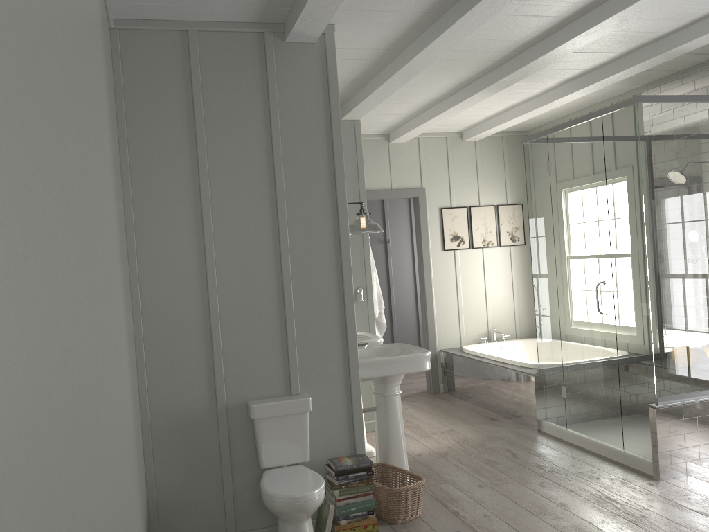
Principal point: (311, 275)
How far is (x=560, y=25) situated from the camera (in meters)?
3.62

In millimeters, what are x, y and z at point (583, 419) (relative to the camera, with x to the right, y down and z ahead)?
(1981, 1049, 4465)

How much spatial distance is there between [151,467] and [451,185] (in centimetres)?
461

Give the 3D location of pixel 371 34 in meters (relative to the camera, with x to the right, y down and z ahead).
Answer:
(0.35, -1.40, 3.55)

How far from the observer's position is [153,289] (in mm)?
3132

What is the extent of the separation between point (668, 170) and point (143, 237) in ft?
10.4

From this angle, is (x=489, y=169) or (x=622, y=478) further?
(x=489, y=169)

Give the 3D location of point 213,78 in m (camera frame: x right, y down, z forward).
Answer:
(-0.51, -1.03, 3.21)

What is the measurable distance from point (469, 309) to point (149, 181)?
4.42 metres

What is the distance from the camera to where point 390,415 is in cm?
382

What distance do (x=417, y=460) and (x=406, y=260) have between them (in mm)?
3782

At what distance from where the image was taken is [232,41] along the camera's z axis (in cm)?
323

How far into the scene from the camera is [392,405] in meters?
3.82

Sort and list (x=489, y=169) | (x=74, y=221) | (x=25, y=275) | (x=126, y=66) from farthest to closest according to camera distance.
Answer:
1. (x=489, y=169)
2. (x=126, y=66)
3. (x=74, y=221)
4. (x=25, y=275)

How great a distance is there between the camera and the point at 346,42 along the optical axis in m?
3.65

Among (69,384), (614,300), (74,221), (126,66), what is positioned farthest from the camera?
(614,300)

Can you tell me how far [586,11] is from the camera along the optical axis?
3.44 meters

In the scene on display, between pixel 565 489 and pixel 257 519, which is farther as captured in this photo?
pixel 565 489

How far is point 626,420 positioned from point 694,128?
6.30ft

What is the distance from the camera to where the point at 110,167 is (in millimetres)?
2254

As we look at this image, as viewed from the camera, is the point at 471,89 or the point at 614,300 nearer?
the point at 614,300

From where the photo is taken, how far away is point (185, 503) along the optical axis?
317 centimetres

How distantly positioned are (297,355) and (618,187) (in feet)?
7.80
